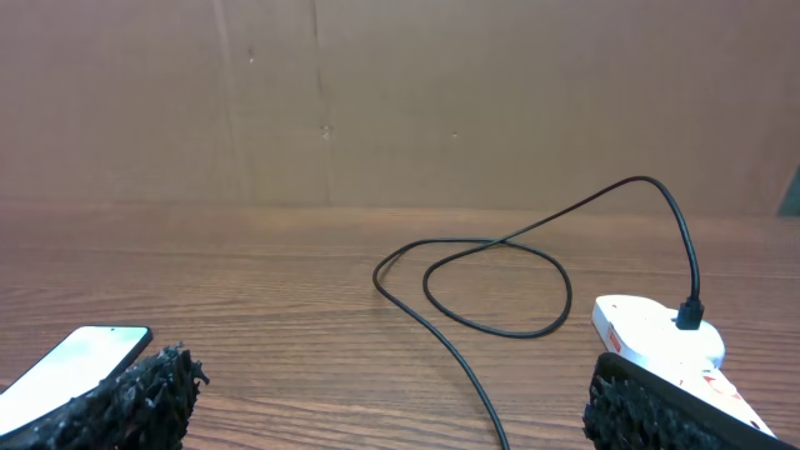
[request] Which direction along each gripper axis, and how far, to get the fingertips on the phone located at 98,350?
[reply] Left: 262 mm, down: 176 mm, forward: 199 mm
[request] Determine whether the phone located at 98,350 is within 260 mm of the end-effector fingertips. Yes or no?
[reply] No
